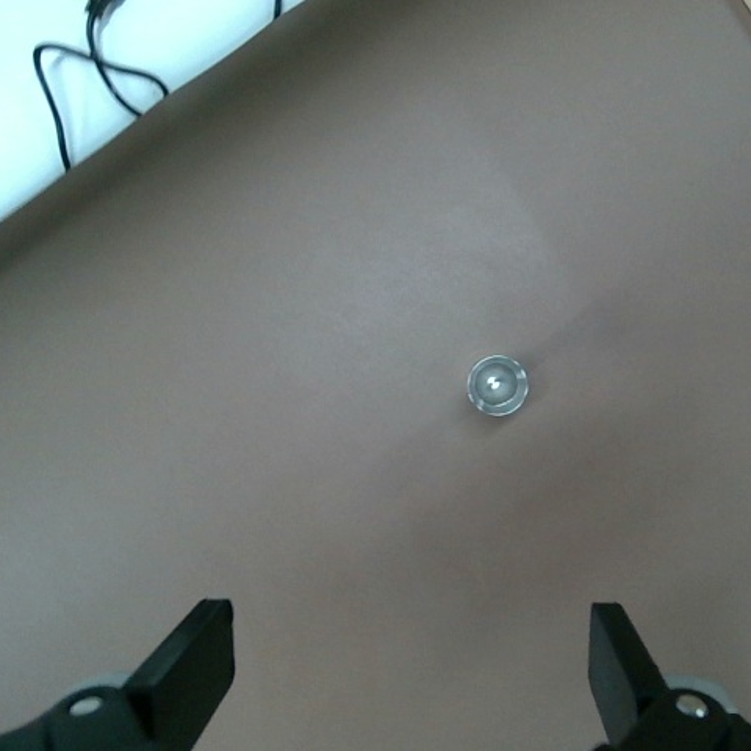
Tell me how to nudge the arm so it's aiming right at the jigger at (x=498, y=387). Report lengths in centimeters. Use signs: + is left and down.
[-5.4, -1.9]
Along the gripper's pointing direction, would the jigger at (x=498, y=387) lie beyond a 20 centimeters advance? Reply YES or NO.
YES
